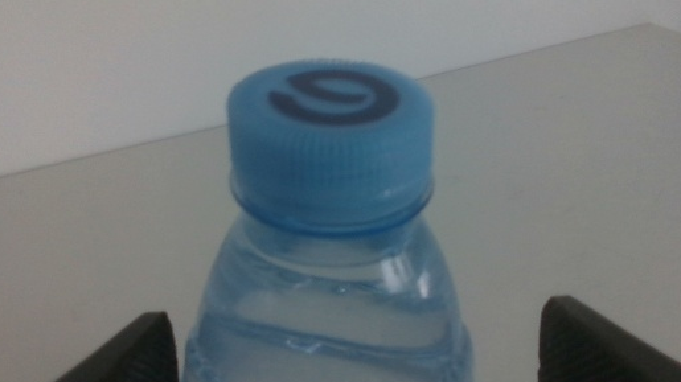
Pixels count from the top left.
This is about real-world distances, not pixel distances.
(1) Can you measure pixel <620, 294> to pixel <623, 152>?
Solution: I get 15.8 centimetres.
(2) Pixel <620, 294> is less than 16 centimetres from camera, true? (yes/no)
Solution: No
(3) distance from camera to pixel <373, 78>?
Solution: It's 48.4 centimetres away.
